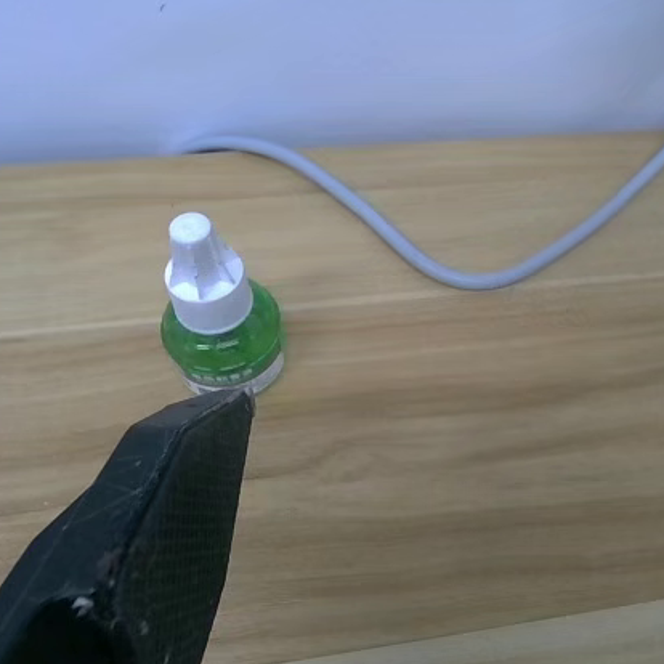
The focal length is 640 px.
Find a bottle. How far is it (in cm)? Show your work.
Position in the image: (222, 329)
Edges: (170, 303), (275, 303)
Size in the image = 275 - 170 = 105 px
Actual size ~ 3.6 cm
Depth = focal length * actual size / size in the image = 640 * 3.6 / 105 = 21.9 cm
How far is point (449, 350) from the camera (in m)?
0.26
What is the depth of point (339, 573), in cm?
21.0
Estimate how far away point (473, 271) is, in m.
0.28
